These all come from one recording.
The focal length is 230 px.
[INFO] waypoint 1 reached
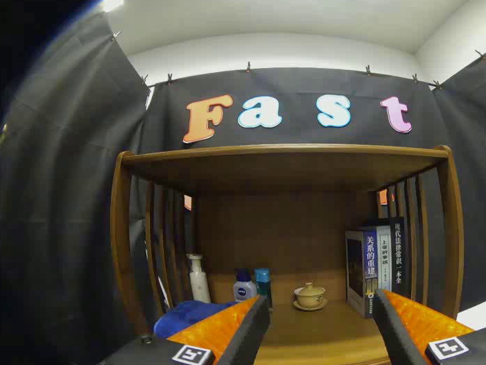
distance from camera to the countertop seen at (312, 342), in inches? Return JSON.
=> {"estimate_in": 12.6}
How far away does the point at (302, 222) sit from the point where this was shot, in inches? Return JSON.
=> {"estimate_in": 24.5}
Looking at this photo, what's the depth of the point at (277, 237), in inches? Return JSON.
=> {"estimate_in": 24.6}
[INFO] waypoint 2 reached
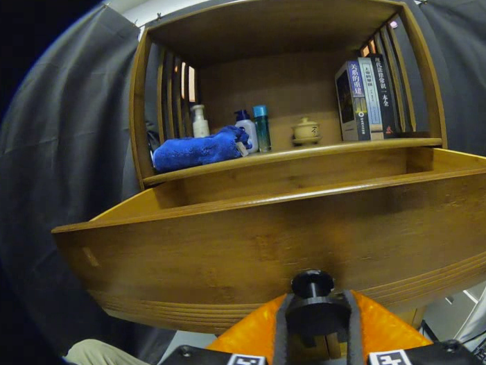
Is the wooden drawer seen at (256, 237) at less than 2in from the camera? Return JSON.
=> {"estimate": false}
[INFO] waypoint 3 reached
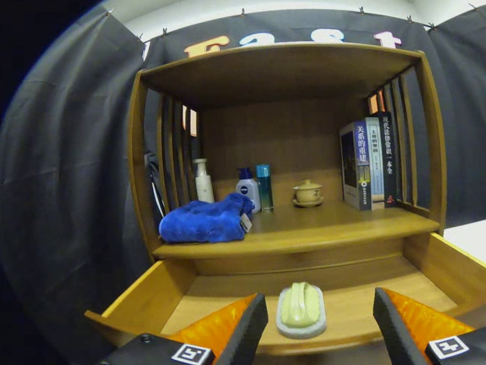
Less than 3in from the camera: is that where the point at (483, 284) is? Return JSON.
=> {"estimate": false}
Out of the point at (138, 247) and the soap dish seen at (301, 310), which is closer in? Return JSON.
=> {"estimate": "soap dish seen at (301, 310)"}
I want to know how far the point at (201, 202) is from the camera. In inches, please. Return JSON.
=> {"estimate_in": 21.6}
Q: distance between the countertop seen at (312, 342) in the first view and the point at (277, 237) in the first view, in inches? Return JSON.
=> {"estimate_in": 13.8}
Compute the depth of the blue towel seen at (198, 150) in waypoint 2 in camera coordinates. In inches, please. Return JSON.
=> {"estimate_in": 15.9}
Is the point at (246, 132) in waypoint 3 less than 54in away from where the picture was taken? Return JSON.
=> {"estimate": true}
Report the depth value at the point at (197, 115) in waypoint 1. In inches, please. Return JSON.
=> {"estimate_in": 48.7}
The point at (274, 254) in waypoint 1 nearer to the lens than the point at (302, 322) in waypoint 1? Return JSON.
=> {"estimate": false}
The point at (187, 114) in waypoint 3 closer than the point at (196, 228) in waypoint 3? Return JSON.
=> {"estimate": false}
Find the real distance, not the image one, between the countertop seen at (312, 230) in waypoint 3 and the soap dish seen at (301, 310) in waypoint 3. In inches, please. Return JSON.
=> {"estimate_in": 6.9}
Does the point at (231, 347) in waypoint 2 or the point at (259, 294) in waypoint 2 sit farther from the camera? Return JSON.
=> {"estimate": "point at (259, 294) in waypoint 2"}
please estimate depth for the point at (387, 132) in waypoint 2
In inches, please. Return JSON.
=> {"estimate_in": 18.0}
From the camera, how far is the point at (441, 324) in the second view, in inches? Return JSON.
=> {"estimate_in": 14.3}
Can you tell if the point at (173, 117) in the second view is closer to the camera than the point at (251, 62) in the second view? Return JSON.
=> {"estimate": true}
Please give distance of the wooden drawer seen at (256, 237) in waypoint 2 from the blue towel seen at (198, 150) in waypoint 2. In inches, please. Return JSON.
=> {"estimate_in": 11.9}
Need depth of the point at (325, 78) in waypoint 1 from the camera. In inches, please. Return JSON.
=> {"estimate_in": 46.5}
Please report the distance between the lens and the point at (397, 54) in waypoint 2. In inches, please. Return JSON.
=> {"estimate_in": 13.7}
